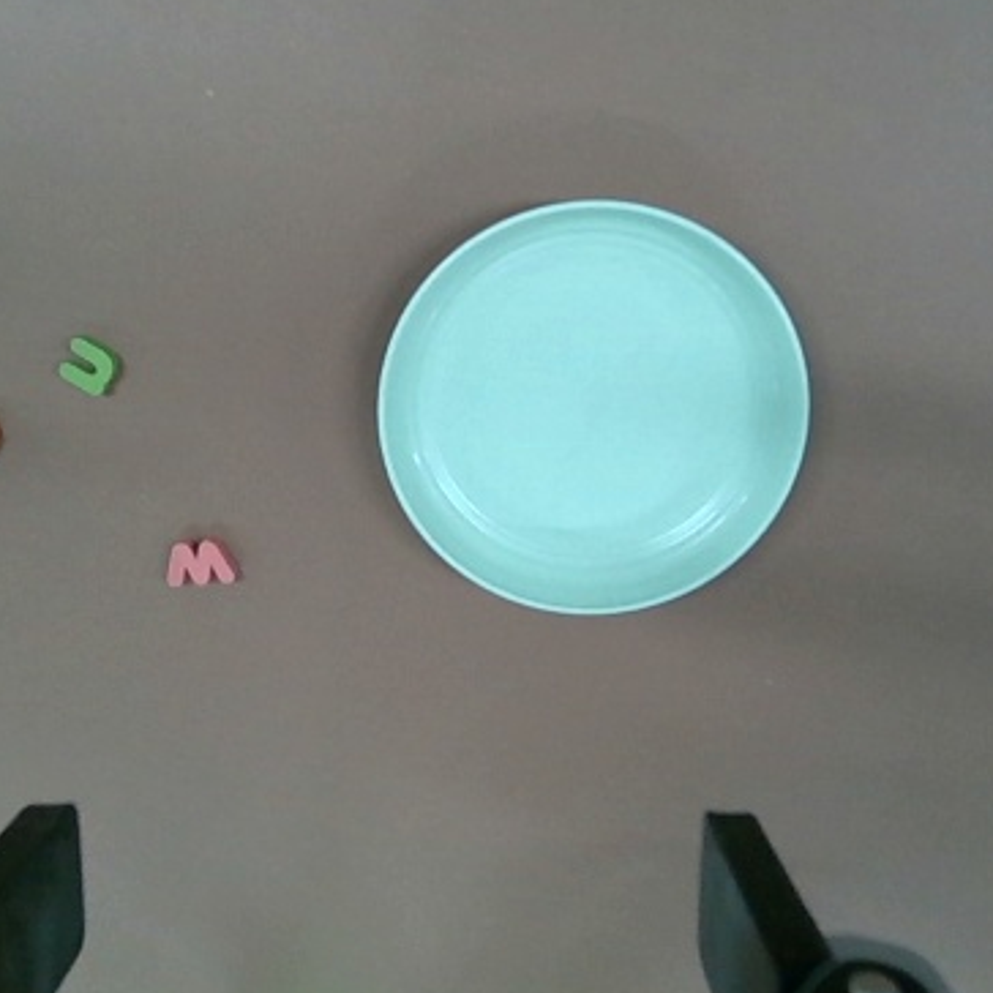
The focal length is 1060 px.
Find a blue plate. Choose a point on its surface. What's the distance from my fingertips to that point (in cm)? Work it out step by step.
Where the fingertips would meet: at (400, 836), depth ≈ 16.4 cm
Blue plate: at (593, 386), depth ≈ 50.4 cm
Forward = object depth − fingertip depth = 50.4 − 16.4 = 34.0 cm
Right of the fingertips ≈ 6.9 cm
Down from the fingertips ≈ -9.1 cm
Straight-line distance = √(forward² + right² + down²) = √(34.0² + 6.9² + (-9.1)²) = 35.9 cm
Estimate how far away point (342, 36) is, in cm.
46.7
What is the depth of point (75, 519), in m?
0.549
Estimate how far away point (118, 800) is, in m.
0.603
